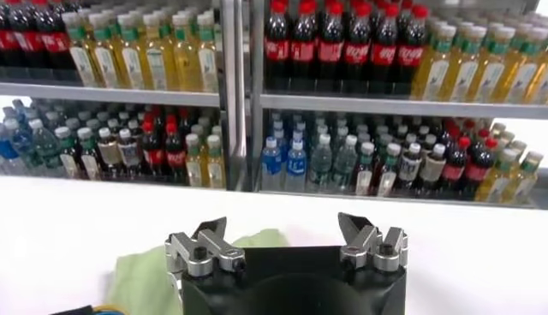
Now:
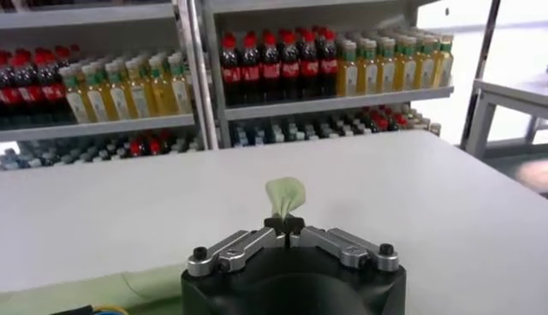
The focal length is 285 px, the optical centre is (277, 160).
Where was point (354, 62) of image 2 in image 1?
[447, 55]
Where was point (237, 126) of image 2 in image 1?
[273, 112]
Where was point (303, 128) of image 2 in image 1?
[355, 129]
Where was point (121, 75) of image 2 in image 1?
[137, 32]
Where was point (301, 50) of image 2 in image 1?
[375, 27]
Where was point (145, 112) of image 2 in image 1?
[162, 83]
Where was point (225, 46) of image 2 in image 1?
[274, 10]
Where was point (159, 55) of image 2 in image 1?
[188, 11]
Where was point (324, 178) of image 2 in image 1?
out of view
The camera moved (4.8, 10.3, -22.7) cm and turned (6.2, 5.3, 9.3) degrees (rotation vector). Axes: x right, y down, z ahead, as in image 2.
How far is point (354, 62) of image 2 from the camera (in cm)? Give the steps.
In image 1: (447, 55)
Lens distortion: small
Corrected for the turn = (447, 55) rotated by (-6.2, -5.3, -9.3) degrees = (393, 71)
Shift in x = 393 - 354 = 39 px
Pixels from centre = 393 - 277 = 116 px
Depth = (focal length * move right - pixels from centre * move ahead) / shift = (285 * 4.8 - 116 * (-22.7)) / 39 = (1368 - (-2633.2)) / 39 = 4001.2 / 39 = 102.6 cm
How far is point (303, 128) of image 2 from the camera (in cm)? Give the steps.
In image 1: (355, 129)
Lens distortion: small
Corrected for the turn = (355, 129) rotated by (-6.2, -5.3, -9.3) degrees = (324, 150)
Shift in y = 150 - 128 = 22 px
Pixels from centre = 150 - 160 = -10 px
Depth = (focal length * move down - pixels from centre * move ahead) / shift = (285 * 10.3 - (-10) * (-22.7)) / 22 = (2935.5 - 227) / 22 = 2708.5 / 22 = 123.1 cm
